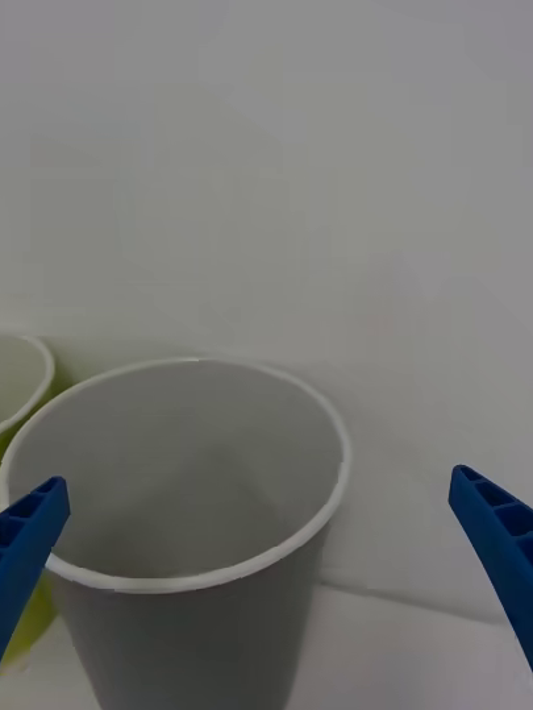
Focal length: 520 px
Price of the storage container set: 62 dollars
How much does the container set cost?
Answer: The container set costs 62 dollars.
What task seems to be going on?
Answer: The open gripper seems to be reaching toward a gray cup-like container, perhaps to grasp it.
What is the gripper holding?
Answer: Nothing visible between its jaws
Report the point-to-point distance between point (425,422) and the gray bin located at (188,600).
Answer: 22.4 cm
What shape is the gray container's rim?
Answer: Round
